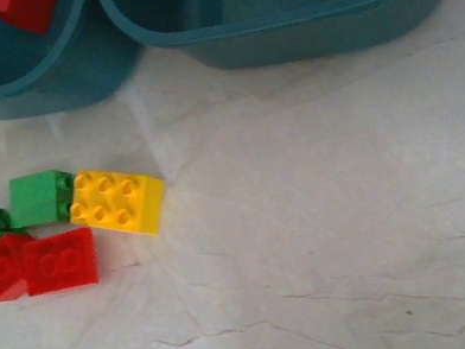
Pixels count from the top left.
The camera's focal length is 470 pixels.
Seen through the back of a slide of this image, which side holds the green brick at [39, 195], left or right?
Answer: right
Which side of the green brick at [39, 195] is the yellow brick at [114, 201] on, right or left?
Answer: right
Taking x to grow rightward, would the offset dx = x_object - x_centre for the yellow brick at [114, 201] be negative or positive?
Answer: negative
